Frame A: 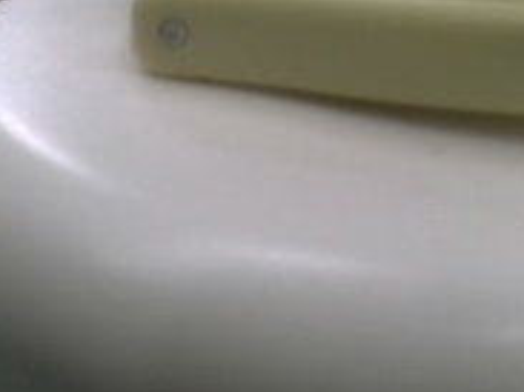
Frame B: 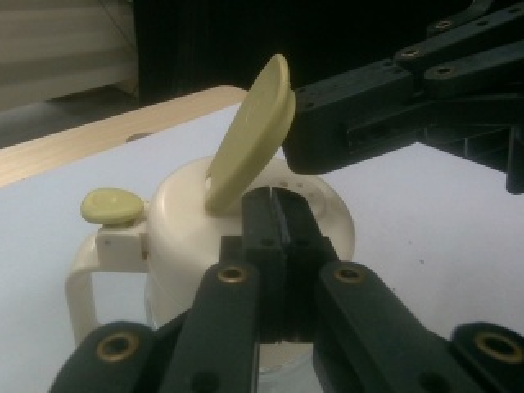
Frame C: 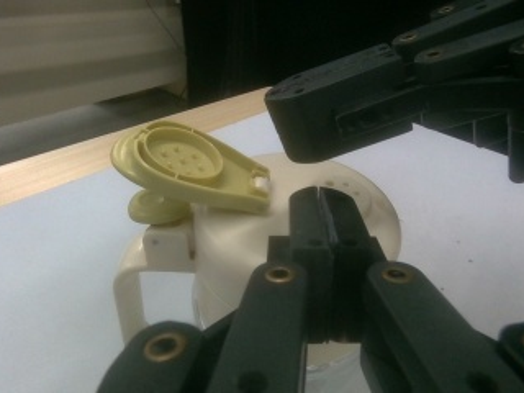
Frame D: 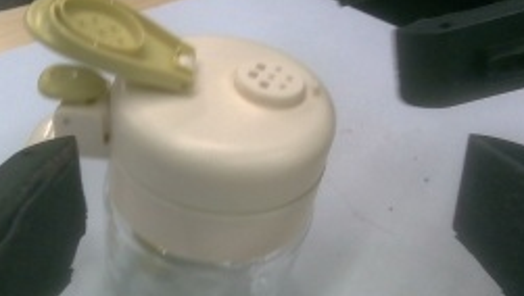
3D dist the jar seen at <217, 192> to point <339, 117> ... 240 mm
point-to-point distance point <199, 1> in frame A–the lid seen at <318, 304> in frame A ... 34 mm
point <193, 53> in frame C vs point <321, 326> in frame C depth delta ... 1380 mm
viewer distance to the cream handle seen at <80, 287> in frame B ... 140 mm
